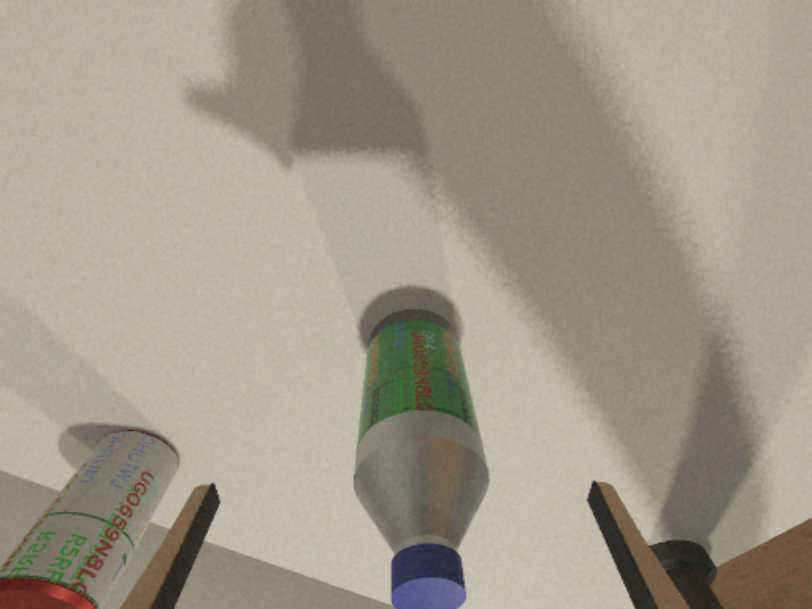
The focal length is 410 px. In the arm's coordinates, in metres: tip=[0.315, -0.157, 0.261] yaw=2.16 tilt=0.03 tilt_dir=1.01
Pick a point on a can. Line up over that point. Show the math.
Can: pixel (91, 527)
Where the gripper would land: (399, 233)
Error right in the picture ≈ -0.206 m
Error up in the picture ≈ -0.173 m
Picture right, in the arm's axes = (cos(yaw), sin(yaw)) = (cos(2.16), sin(2.16)) = (-0.556, 0.831)
Picture up, in the arm's axes = (-sin(yaw), cos(yaw)) = (-0.831, -0.556)
Move = error right × picture right + error up × picture up = -0.206 × (-0.556, 0.831) + (-0.173) × (-0.831, -0.556) = (0.258, -0.075) m
New position = tip + move = (0.315, -0.157) + (0.258, -0.075) = (0.573, -0.232) m
Length of the move = √(0.258² + (-0.075)²) = 0.269 m
Lined up to begin with (within 0.02 m)? 0.269 ≥ 0.02, so no
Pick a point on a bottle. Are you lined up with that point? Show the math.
Bottle: pixel (419, 455)
Where the gripper would land: (399, 233)
Error right in the picture ≈ 0.008 m
Error up in the picture ≈ -0.060 m
Picture right, in the arm's axes = (cos(yaw), sin(yaw)) = (cos(2.16), sin(2.16)) = (-0.556, 0.831)
Picture up, in the arm's axes = (-sin(yaw), cos(yaw)) = (-0.831, -0.556)
Move = error right × picture right + error up × picture up = 0.008 × (-0.556, 0.831) + (-0.060) × (-0.831, -0.556) = (0.045, 0.040) m
New position = tip + move = (0.315, -0.157) + (0.045, 0.040) = (0.360, -0.117) m
Length of the move = √(0.045² + 0.040²) = 0.060 m
Lined up (within 0.02 m)? 0.060 ≥ 0.02, so no
